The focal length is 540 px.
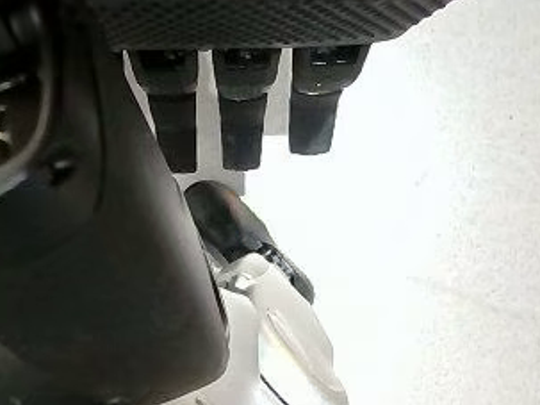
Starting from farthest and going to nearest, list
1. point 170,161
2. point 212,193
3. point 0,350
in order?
1. point 212,193
2. point 170,161
3. point 0,350

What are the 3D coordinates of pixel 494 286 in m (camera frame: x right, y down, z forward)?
(0.247, 0.095, 0.630)

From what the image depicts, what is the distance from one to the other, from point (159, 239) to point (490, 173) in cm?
61.0

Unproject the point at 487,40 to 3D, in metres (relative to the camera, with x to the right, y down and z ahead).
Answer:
(0.227, -0.169, 0.632)

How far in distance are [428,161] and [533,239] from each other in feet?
0.467

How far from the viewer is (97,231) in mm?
64

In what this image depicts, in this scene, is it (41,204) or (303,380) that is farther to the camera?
(303,380)

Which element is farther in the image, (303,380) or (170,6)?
(303,380)

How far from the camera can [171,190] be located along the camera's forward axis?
8.4 centimetres

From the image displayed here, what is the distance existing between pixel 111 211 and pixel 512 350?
65.6cm

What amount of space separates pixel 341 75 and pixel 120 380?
9.2cm

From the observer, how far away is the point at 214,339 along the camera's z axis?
11.0 centimetres

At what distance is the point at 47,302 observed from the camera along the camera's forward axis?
0.069 m

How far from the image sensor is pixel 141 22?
0.247ft

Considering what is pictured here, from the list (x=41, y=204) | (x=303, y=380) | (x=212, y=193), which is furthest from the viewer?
(x=212, y=193)

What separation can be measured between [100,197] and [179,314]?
0.112 ft

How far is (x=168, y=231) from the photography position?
0.078 meters

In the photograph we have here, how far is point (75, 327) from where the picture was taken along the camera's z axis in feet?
0.249

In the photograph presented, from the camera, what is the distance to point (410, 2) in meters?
0.079

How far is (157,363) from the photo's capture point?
9.4 cm

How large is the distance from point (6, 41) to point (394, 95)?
609mm

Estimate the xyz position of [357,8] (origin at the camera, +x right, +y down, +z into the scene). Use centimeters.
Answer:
(1.1, -2.6, 7.8)

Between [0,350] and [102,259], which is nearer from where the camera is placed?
[102,259]
